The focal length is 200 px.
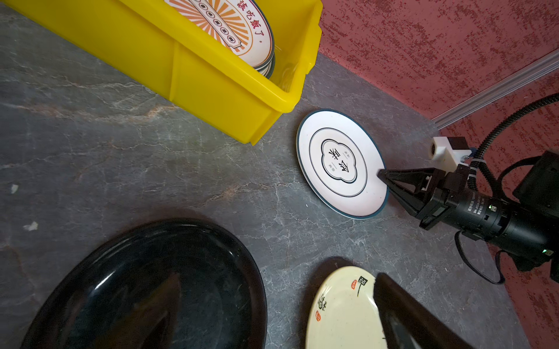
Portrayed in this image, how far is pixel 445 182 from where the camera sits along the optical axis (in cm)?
26.7

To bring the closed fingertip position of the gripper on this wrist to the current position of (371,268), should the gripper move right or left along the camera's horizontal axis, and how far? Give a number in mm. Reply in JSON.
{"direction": "right", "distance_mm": 138}

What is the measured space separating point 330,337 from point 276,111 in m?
0.230

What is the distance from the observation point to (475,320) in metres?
0.372

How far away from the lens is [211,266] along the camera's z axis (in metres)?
0.176

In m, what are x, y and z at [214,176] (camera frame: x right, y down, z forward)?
(-0.070, 0.003, 0.218)

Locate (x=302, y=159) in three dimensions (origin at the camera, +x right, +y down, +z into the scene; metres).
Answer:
(0.036, -0.019, 0.280)

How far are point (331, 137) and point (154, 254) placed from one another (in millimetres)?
290

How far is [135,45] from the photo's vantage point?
17.4cm

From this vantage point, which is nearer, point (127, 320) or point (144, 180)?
point (127, 320)

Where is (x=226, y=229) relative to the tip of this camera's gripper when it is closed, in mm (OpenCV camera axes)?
(-48, -1, 93)

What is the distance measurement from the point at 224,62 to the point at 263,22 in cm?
19.4

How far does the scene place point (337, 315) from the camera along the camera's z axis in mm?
227

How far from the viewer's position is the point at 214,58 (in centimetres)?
15.3

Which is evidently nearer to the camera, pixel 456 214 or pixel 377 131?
pixel 456 214

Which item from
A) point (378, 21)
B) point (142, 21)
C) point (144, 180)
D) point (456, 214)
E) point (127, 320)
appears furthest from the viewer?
point (378, 21)

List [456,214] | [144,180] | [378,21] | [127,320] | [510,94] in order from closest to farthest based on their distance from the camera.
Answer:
1. [127,320]
2. [144,180]
3. [456,214]
4. [378,21]
5. [510,94]

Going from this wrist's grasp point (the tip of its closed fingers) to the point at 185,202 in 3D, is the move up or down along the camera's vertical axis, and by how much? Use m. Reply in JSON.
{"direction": "up", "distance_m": 0.024}

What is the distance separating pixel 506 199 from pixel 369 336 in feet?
0.857

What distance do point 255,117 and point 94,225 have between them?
15.9 cm

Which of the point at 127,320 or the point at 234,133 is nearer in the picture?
the point at 127,320

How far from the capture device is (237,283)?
18.0 cm

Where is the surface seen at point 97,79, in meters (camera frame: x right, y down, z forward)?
(-0.178, -0.087, 0.194)

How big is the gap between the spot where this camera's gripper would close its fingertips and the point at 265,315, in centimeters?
10.5

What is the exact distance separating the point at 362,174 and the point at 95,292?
346mm

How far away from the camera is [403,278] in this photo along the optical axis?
1.025 feet

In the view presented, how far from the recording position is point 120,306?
0.139 meters
